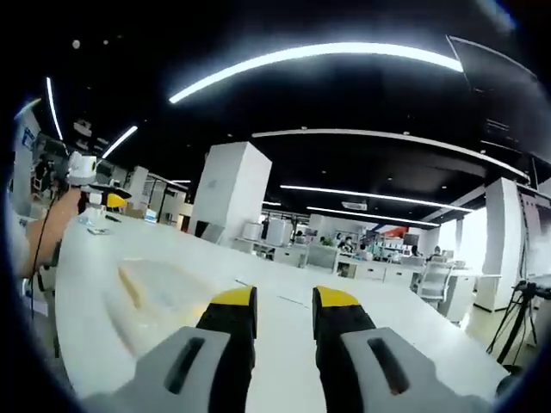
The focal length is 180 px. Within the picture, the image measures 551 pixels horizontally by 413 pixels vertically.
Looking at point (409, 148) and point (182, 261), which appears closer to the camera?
point (182, 261)

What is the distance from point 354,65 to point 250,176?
105.57 inches

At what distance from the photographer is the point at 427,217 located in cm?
440.4

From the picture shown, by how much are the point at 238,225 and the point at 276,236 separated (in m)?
0.94

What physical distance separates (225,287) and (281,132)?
113.74 inches

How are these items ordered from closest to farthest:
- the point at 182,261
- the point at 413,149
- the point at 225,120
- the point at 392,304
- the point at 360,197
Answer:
the point at 392,304 → the point at 182,261 → the point at 413,149 → the point at 225,120 → the point at 360,197

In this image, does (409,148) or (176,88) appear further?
(409,148)

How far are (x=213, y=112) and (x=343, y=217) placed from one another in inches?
168.28

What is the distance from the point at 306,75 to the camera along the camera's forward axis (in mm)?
1873

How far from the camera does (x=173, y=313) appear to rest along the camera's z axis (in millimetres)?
245

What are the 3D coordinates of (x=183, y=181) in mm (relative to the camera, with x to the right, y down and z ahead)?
(-3646, -969, 5758)

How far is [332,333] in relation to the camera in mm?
62

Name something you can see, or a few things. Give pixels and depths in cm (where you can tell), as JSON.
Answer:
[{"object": "yellow latch", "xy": [129, 286]}, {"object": "white table", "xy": [285, 344], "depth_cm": 24.9}, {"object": "clear storage box", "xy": [163, 293]}]

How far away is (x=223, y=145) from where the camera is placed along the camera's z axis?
3530 mm

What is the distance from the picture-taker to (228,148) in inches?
135.71

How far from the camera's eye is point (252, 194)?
3.62 m

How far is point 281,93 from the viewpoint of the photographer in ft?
7.42

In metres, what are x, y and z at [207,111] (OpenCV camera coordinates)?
(-1.428, -1.778, 2.748)
